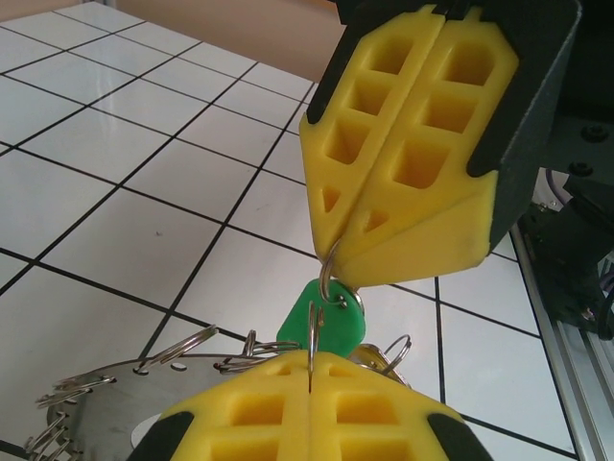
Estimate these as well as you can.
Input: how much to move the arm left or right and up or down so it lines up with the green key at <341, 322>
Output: 0.8 cm right and 0.6 cm up.
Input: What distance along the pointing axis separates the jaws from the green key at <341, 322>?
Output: The green key at <341, 322> is 1.2 cm ahead.
